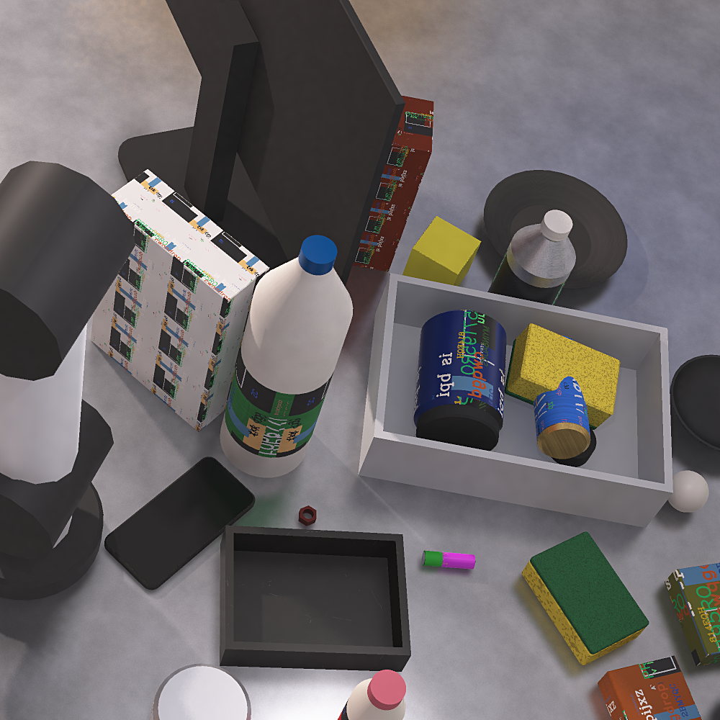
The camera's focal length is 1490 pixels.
Please give distance of the ball located at [688, 492] from the surface at [193, 515]. Give it in meters.
Measured point to point, the ball located at [688, 492] and the surface at [193, 515] are 0.50 meters apart.

distance camera the jar located at [461, 379]
Give it in meters.
From the look of it, the jar located at [461, 379] is 1.46 meters from the camera.

Are the camera and the ball located at [688, 492] less than 3 meters apart?
Yes

Of the two, the plate located at [571, 196] and the bottle located at [286, 361], which is closest to the camera?
Between the plate located at [571, 196] and the bottle located at [286, 361], the one more in the foreground is the bottle.

